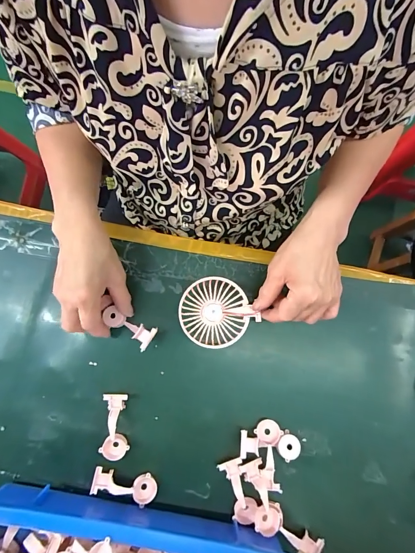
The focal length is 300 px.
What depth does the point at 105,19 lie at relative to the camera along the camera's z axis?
0.679 feet

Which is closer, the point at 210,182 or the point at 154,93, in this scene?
the point at 154,93

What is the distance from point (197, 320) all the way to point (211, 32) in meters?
0.298

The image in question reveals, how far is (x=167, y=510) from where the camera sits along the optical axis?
0.360m

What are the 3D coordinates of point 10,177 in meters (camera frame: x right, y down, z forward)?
(-0.804, -0.402, 1.216)

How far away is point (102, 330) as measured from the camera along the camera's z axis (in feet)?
1.205

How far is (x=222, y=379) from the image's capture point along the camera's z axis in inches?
15.53

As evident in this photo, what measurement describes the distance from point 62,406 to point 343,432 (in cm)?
36.3

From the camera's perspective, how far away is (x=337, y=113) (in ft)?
0.800

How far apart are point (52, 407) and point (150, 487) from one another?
158 millimetres

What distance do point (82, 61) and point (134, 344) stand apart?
1.013 ft

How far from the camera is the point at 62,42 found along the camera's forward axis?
9.27 inches

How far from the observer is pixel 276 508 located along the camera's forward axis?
35.6 cm

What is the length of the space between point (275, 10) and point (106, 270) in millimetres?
274

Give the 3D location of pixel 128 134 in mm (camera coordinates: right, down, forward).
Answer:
(-78, -140, 293)

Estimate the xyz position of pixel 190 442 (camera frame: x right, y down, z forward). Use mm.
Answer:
(-22, 210, 377)

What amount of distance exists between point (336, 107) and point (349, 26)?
0.054 m

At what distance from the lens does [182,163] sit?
0.289 meters

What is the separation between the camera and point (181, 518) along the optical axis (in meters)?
0.354

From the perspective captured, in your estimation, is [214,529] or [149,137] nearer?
[149,137]

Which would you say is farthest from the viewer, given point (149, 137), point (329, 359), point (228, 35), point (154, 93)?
point (329, 359)

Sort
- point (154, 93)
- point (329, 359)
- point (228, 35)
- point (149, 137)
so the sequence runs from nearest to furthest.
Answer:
point (228, 35), point (154, 93), point (149, 137), point (329, 359)
